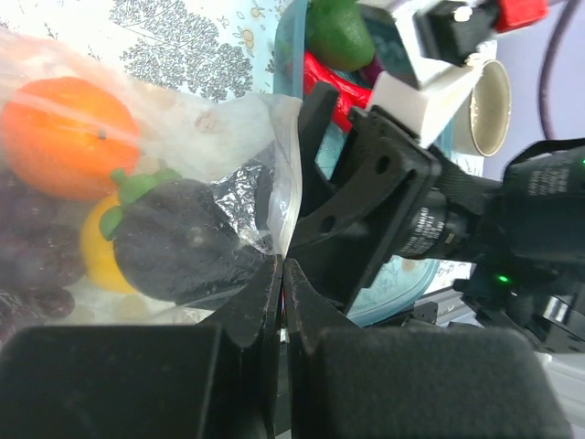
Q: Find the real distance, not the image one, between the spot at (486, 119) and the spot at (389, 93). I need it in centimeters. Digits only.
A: 51.7
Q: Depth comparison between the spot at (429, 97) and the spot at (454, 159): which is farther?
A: spot at (454, 159)
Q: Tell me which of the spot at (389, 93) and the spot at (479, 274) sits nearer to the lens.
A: spot at (389, 93)
